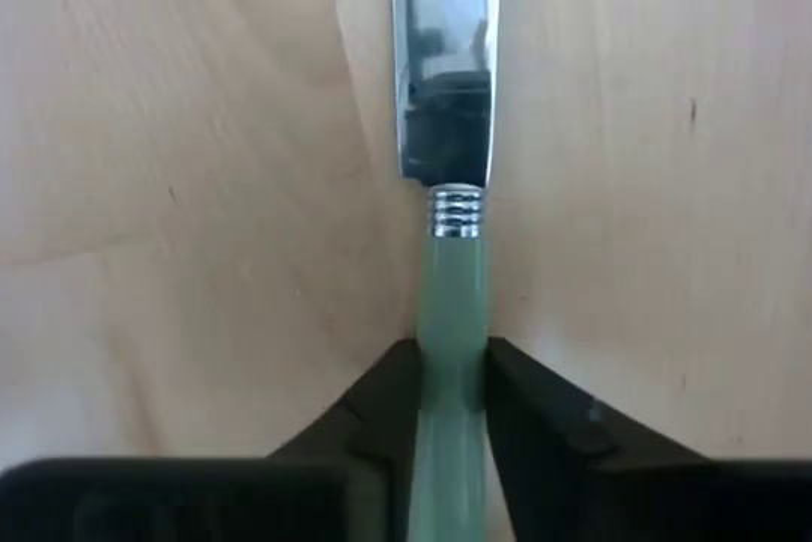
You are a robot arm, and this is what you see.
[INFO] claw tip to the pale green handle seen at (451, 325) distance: 0.8 inches
